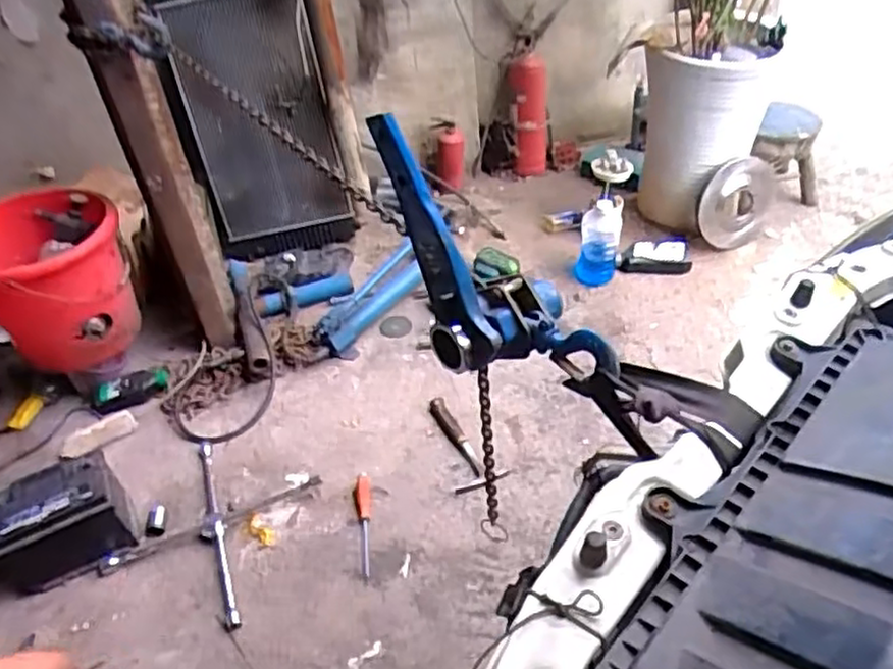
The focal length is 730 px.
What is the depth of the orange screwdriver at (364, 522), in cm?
160.1
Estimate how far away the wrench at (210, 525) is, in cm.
164.7
